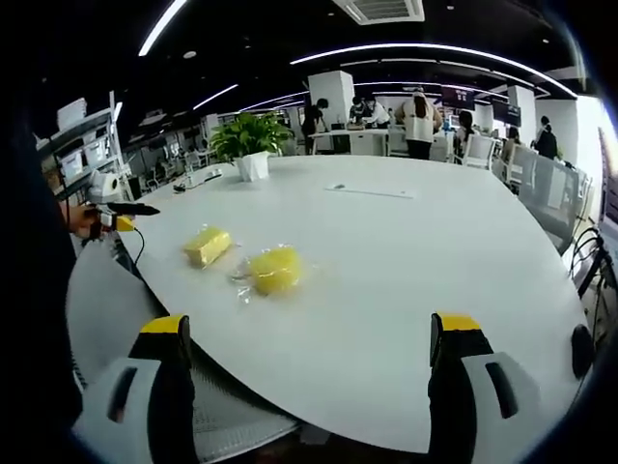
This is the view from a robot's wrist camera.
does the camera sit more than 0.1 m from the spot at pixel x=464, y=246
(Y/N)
Y
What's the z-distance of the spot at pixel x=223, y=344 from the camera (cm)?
Roughly 21.3 cm
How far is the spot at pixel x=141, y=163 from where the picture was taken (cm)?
Roughly 392.3 cm
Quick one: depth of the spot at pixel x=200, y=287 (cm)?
Roughly 31.3 cm
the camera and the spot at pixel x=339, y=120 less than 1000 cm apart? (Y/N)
Y
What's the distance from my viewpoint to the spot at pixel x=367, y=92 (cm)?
Roughly 497.1 cm
